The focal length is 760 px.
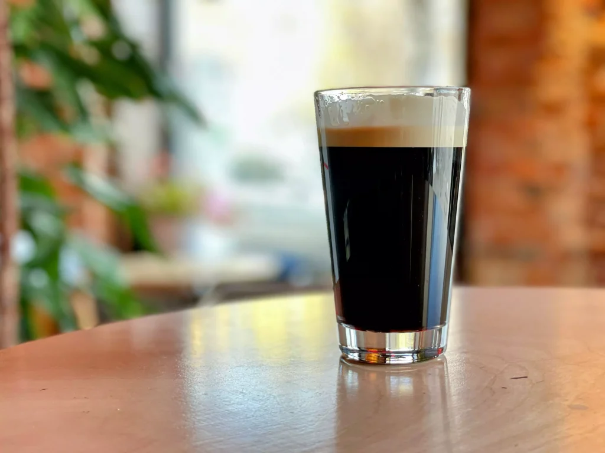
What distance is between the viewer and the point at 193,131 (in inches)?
148

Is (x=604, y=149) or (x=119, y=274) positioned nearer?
(x=119, y=274)

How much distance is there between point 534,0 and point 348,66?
126cm

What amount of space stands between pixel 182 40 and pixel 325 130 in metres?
3.26

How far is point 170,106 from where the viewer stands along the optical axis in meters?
1.54

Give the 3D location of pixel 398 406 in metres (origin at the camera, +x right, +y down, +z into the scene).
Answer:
(0.05, 0.10, 0.42)

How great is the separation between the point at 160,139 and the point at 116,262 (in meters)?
2.44

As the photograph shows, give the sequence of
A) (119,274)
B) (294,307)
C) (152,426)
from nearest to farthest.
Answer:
1. (152,426)
2. (294,307)
3. (119,274)

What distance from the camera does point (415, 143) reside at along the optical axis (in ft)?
1.73

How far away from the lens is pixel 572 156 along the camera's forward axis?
230 centimetres

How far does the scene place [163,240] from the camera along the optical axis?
3.47 meters

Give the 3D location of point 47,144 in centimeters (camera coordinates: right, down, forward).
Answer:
(-98, -32, 295)

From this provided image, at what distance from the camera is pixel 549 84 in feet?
7.50

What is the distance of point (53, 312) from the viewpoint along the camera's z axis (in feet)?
4.37

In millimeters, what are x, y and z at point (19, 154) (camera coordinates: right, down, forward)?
(-1009, -258, 2721)

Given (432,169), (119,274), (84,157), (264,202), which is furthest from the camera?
(264,202)

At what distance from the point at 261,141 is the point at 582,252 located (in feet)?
5.71

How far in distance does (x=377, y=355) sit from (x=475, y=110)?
1.92 meters

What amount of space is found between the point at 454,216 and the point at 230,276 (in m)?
2.68

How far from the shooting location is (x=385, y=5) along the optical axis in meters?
3.29

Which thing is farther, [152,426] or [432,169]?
[432,169]

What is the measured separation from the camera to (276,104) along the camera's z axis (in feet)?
11.8

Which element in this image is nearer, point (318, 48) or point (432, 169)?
point (432, 169)
